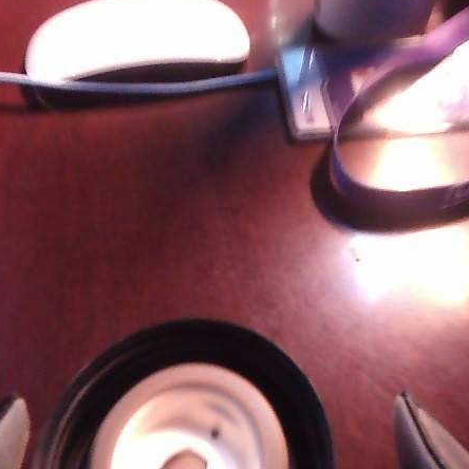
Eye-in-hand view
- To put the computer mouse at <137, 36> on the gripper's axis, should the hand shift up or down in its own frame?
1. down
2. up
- 2. up
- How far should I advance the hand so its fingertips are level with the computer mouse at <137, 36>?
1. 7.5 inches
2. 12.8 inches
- 1. 7.5 inches
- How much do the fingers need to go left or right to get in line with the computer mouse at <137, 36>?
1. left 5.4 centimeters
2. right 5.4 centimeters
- 1. left 5.4 centimeters
